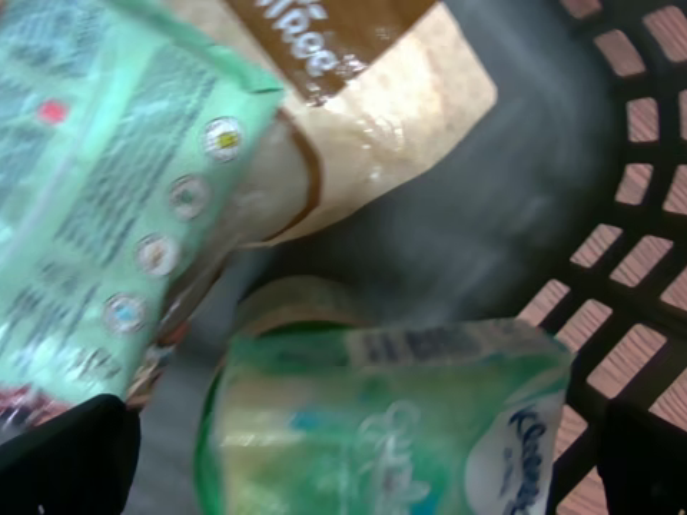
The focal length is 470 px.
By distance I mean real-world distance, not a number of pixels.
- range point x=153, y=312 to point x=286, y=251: 7cm
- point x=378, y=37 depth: 16cm
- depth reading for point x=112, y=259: 13cm
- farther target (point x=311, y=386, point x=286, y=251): point x=286, y=251
